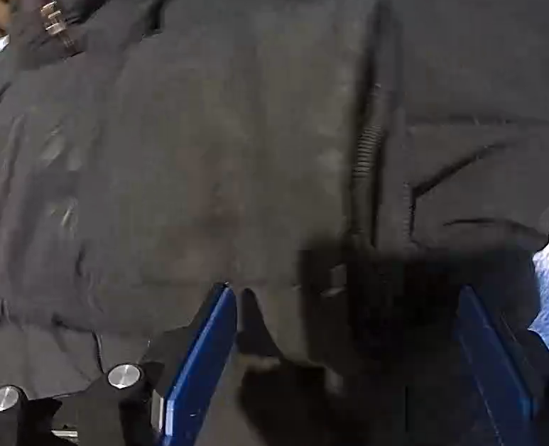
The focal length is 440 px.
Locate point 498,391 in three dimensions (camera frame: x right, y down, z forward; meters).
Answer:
(0.046, 0.038, 0.080)

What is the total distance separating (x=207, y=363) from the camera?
0.098 m

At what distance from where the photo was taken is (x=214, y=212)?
0.165 m

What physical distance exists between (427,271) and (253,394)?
83 millimetres

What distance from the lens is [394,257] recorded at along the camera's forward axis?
0.145 metres

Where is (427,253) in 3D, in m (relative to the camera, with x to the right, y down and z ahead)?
(0.052, 0.011, 0.143)

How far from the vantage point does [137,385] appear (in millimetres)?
80

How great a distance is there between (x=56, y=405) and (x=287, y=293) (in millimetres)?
94

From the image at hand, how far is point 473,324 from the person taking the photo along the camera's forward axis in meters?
0.098

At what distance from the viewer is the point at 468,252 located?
140 millimetres

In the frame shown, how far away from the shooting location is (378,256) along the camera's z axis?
146 mm

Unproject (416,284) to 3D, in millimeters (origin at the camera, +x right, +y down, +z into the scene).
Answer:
(48, 22, 145)

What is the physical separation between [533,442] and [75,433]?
8.6 centimetres

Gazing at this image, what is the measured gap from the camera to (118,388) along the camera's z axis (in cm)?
7.9

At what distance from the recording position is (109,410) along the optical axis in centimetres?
7.3

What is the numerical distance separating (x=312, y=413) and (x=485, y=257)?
8.7 centimetres

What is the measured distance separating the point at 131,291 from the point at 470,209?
0.140m
